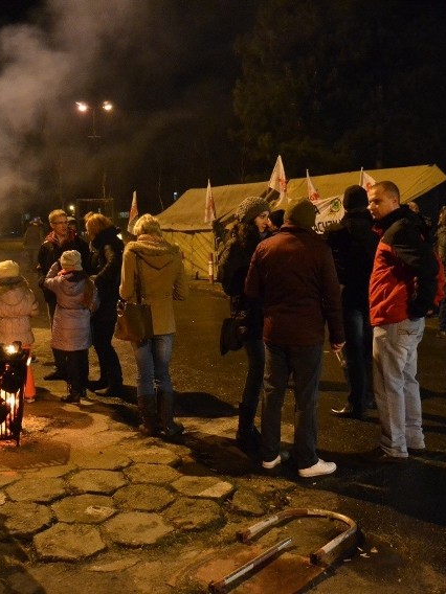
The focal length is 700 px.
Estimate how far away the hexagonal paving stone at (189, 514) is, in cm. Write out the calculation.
Edge pixels: (161, 513), (223, 513)
True size ≈ 38.3 cm
Size in pixels = 223 - 161 = 62 px
Distance from the camera = focal length · true size / size in pixels = 700 · 38.3 / 62 = 432.4 cm
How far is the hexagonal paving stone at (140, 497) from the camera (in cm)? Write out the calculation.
Edge pixels: (113, 495), (174, 500)
True size ≈ 40.2 cm
Size in pixels = √((174 - 113)² + (500 - 495)²) = 61 px
Distance from the camera = focal length · true size / size in pixels = 700 · 40.2 / 61 = 461.3 cm
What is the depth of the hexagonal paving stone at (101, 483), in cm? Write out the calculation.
Edge pixels: (68, 479), (126, 483)
True size ≈ 40.1 cm
Size in pixels = √((126 - 68)² + (483 - 479)²) = 58 px
Distance from the camera = focal length · true size / size in pixels = 700 · 40.1 / 58 = 484.0 cm
